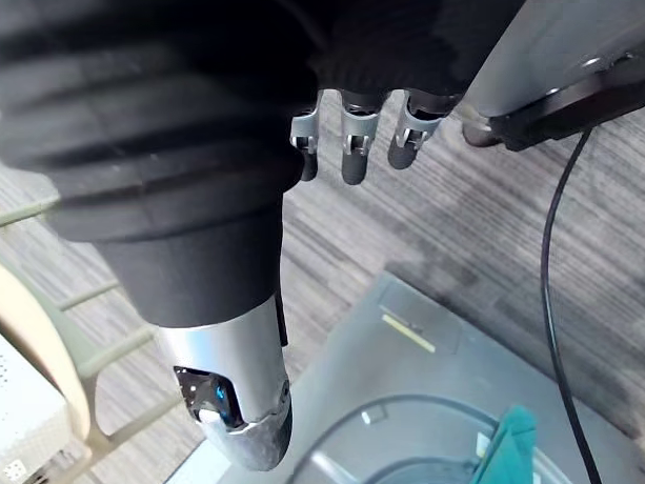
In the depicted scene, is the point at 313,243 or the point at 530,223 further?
the point at 313,243

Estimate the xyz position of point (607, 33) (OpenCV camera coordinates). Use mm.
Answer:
(111, -81, 123)

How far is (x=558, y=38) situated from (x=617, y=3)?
0.87 inches

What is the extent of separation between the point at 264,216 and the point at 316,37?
0.037 metres

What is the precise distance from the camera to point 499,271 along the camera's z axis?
561mm

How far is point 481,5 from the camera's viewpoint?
0.070 m

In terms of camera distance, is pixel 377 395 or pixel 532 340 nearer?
pixel 377 395

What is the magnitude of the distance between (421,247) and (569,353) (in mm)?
317

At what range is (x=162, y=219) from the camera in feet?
0.174

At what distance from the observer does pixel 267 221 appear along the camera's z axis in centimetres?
7.0

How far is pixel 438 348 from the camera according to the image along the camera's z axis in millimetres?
497

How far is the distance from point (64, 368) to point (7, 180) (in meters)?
1.072

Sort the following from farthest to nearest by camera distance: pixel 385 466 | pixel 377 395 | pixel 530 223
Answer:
pixel 530 223 → pixel 377 395 → pixel 385 466

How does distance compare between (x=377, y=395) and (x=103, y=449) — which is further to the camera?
(x=103, y=449)

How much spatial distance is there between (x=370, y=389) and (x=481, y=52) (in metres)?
0.385

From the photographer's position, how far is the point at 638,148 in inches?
16.78

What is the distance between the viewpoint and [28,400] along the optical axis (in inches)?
17.92

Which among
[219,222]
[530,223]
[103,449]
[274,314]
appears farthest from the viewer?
[103,449]

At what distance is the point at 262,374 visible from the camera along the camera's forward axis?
0.082m

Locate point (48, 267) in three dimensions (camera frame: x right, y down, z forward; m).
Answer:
(-1.116, 0.105, 1.268)

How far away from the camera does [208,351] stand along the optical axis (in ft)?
0.229

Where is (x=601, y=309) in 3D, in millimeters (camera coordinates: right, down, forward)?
(454, 111, 516)

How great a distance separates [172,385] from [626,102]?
145.1cm
